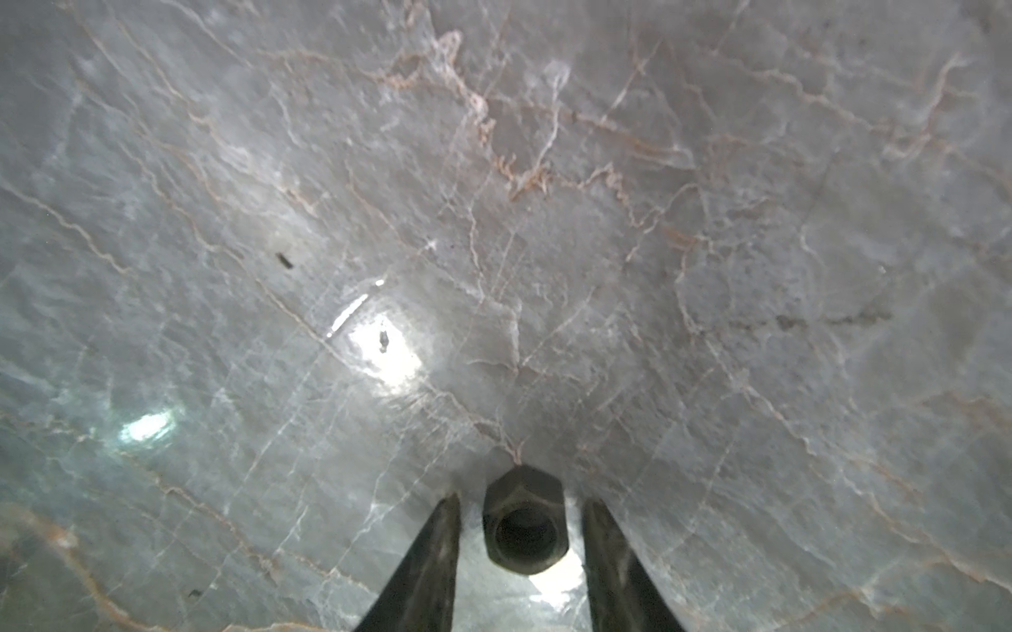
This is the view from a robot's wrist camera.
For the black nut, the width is 2.0 centimeters.
